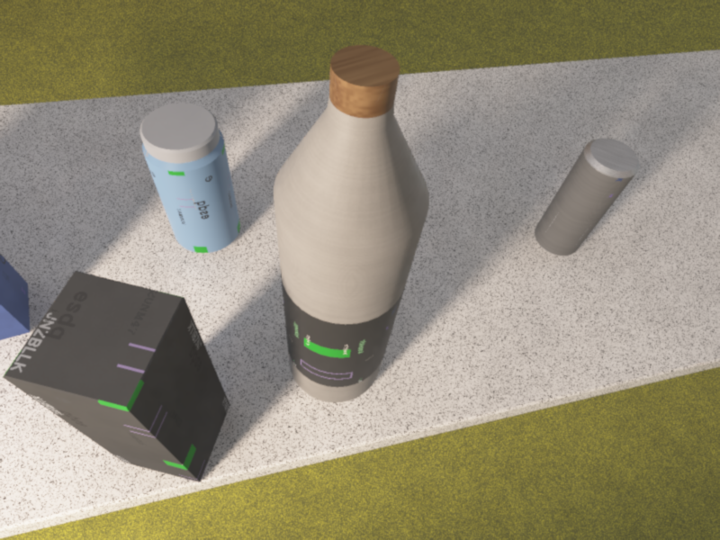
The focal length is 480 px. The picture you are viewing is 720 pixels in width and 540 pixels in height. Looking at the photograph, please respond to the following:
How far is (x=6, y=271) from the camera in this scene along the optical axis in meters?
0.441

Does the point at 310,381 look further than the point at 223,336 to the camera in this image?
No

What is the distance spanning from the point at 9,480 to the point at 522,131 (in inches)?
26.97

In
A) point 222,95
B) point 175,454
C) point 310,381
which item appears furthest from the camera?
point 222,95

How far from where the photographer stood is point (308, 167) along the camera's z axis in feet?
0.782

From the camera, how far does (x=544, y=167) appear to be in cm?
63.9

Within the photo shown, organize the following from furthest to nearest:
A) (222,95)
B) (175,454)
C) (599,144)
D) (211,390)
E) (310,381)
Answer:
(222,95) → (599,144) → (310,381) → (211,390) → (175,454)

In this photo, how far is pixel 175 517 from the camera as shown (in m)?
0.915

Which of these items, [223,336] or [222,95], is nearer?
[223,336]

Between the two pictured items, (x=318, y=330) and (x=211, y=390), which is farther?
(x=211, y=390)

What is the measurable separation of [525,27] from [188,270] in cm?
199.1

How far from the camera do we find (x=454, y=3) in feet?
6.755

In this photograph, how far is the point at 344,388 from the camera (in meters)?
0.413

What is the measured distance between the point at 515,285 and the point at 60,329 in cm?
42.7

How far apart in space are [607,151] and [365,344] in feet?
1.007

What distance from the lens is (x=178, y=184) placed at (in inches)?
16.77

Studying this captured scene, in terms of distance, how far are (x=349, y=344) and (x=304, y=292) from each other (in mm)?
64

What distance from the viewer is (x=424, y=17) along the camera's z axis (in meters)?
1.975

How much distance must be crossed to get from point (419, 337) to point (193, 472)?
9.30 inches

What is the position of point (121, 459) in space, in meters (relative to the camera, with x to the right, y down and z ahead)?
(-0.191, 0.151, 0.387)

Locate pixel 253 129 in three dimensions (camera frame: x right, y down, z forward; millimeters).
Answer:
(-139, -184, 634)

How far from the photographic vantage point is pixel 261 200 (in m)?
0.568

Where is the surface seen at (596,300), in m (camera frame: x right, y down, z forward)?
(0.258, 0.033, 0.529)
